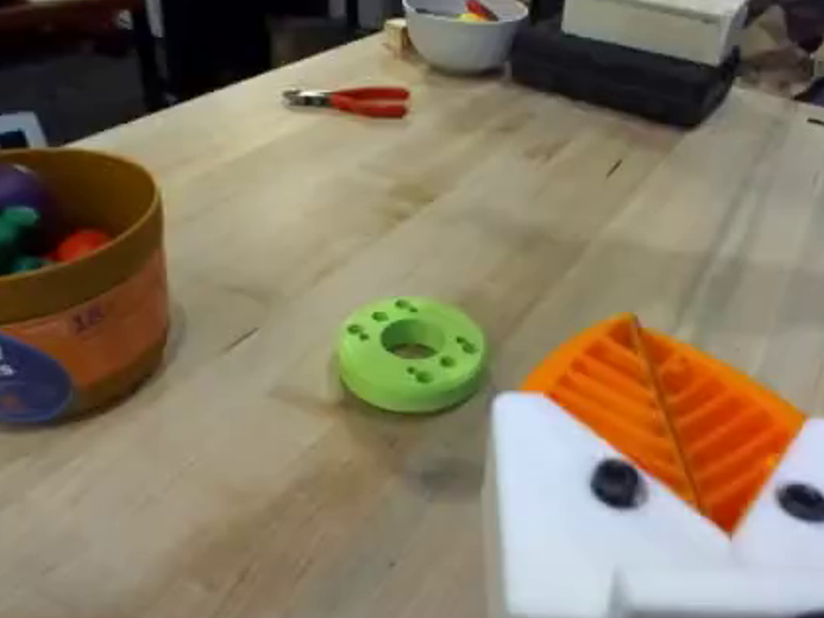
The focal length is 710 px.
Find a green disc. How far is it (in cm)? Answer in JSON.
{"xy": [411, 340], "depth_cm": 44.0}
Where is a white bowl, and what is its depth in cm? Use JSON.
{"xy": [462, 48], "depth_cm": 82.8}
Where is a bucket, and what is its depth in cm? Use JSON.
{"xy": [36, 344], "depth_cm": 33.5}
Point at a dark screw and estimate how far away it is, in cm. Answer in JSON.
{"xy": [618, 497], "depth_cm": 10.7}
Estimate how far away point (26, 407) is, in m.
0.359
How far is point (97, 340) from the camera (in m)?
0.355
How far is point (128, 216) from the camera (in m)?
0.422
